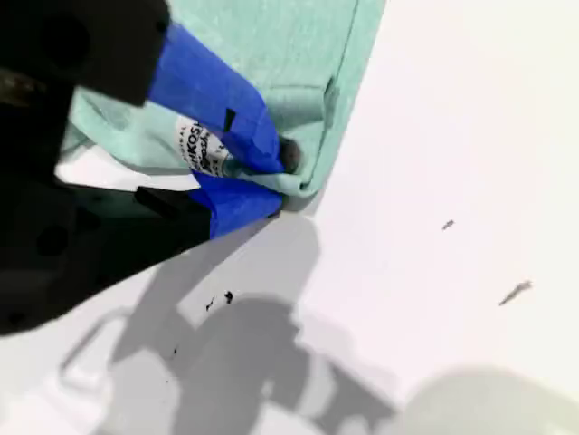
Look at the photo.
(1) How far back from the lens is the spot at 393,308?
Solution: 100 mm.
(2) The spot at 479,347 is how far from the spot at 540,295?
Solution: I'd say 19 mm.
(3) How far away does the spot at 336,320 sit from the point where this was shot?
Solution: Maybe 105 mm.
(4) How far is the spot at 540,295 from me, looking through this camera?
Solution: I'd estimate 90 mm.
